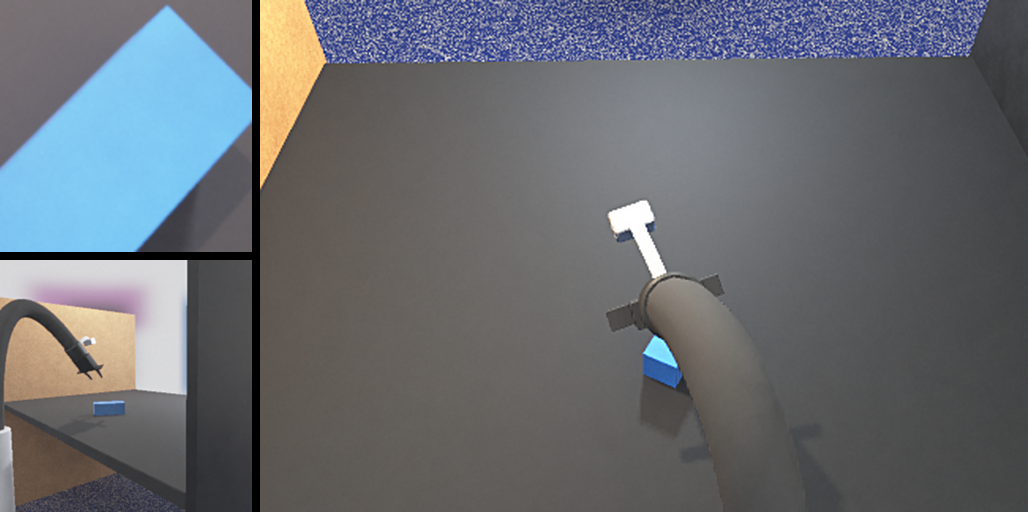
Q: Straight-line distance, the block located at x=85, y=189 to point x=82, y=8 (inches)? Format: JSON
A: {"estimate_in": 3.6}
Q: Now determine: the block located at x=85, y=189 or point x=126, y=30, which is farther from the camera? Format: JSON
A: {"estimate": "point x=126, y=30"}
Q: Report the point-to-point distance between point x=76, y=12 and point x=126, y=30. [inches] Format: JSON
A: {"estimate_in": 0.9}
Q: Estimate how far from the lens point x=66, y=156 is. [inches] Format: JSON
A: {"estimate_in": 9.4}
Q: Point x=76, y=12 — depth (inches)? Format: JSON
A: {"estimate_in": 11.8}
